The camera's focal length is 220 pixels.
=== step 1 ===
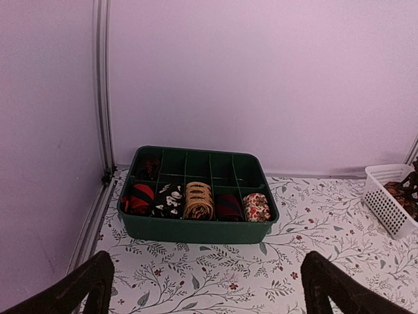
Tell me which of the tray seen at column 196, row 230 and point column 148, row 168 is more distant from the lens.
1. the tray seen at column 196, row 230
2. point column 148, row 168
2
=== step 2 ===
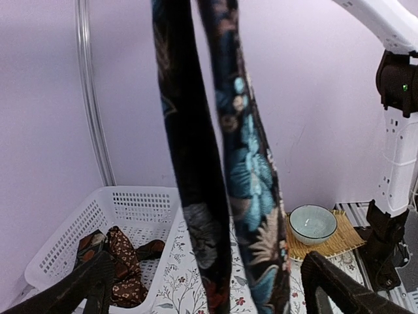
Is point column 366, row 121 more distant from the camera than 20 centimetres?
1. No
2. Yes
2
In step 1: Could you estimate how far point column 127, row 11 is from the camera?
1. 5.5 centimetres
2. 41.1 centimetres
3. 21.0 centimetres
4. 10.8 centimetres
2
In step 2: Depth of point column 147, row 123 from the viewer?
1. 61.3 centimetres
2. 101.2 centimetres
1
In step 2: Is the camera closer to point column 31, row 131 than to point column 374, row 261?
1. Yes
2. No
2
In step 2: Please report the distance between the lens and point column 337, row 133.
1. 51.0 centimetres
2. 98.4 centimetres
1
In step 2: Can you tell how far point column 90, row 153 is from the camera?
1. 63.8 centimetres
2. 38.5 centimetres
1
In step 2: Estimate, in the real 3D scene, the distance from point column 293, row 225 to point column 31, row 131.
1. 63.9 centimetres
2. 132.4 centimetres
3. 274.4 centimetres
1
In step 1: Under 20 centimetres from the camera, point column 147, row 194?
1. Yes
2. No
2
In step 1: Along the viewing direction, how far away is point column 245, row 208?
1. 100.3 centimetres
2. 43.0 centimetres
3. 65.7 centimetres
2
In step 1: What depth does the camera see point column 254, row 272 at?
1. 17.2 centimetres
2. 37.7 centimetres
2
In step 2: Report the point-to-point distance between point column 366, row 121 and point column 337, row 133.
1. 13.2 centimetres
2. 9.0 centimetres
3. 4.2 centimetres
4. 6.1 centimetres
2
